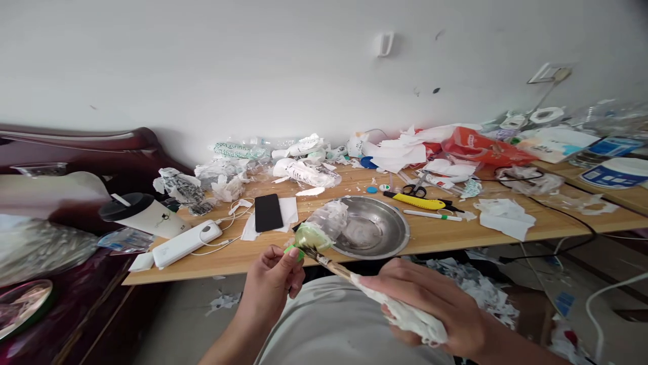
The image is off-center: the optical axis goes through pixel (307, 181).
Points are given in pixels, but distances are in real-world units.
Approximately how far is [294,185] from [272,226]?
214 mm

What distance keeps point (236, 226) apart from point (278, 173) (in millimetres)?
233

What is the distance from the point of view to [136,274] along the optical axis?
0.366 metres

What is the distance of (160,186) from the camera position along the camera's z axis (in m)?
0.401

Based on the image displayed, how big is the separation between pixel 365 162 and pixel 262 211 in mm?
451

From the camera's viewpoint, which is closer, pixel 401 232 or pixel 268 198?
pixel 401 232

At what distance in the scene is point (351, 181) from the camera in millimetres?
564

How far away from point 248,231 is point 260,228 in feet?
0.104

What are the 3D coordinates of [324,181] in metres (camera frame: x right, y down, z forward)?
(0.041, -0.001, 0.377)

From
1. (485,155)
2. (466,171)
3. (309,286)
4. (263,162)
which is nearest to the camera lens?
(309,286)

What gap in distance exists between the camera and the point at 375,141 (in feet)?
2.320

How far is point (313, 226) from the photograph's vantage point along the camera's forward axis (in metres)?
0.253

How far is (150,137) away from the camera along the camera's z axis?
0.573 metres

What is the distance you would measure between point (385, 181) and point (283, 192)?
35.1cm

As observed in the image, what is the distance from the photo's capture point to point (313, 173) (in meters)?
0.379

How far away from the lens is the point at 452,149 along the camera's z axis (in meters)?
0.550

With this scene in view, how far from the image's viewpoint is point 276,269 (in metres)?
0.221

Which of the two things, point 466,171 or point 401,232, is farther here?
point 466,171

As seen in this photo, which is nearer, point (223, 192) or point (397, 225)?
point (397, 225)

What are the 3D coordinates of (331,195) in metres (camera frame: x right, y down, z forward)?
(0.078, 0.057, 0.523)

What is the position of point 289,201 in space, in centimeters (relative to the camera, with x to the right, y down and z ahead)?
(-5.8, 8.0, 51.5)

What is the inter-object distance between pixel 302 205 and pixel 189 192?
12.26 inches

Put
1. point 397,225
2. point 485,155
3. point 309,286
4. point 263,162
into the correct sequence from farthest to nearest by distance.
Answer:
point 263,162, point 485,155, point 397,225, point 309,286
